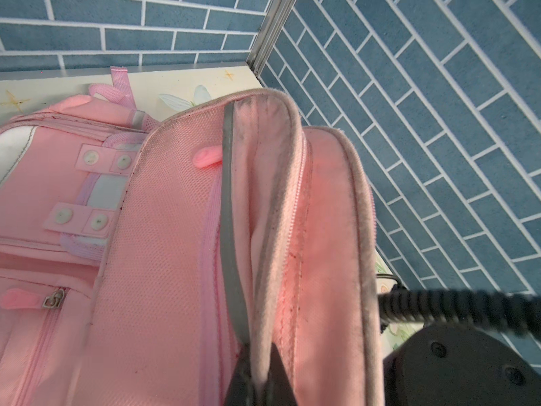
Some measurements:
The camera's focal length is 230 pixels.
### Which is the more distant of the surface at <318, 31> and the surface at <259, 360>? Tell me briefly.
The surface at <318, 31> lies farther out.

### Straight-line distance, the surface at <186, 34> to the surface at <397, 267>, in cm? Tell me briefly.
About 67.3 centimeters apart.

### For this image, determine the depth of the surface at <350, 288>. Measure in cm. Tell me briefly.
The depth is 8.4 centimeters.

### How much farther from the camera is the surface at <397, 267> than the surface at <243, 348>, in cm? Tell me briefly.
Looks like 50.3 centimeters.

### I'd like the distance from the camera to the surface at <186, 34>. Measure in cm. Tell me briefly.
43.7 centimeters.

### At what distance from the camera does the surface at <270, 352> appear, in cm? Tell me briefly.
7.4 centimeters from the camera.

